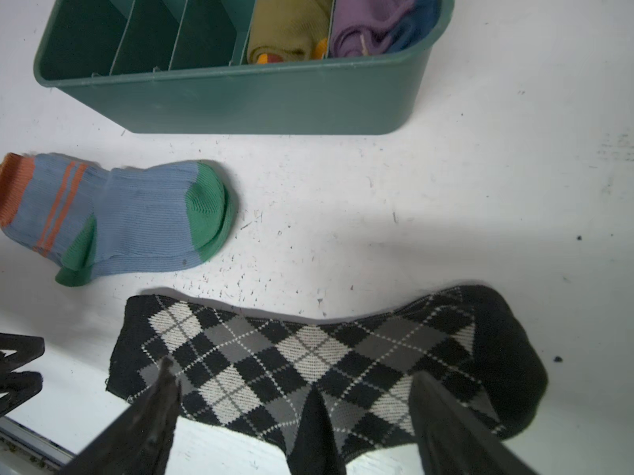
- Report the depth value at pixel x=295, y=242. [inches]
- Close to 8.4 in.
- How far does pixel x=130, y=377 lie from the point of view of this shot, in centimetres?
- Somewhere near 21.0 cm.
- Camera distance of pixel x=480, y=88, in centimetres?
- I'd say 20.8 cm.
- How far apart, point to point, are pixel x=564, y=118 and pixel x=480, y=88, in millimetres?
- It comes to 55 mm.
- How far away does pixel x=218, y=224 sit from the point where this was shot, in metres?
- Looks like 0.213 m.
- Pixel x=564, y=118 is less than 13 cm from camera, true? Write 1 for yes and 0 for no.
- 0
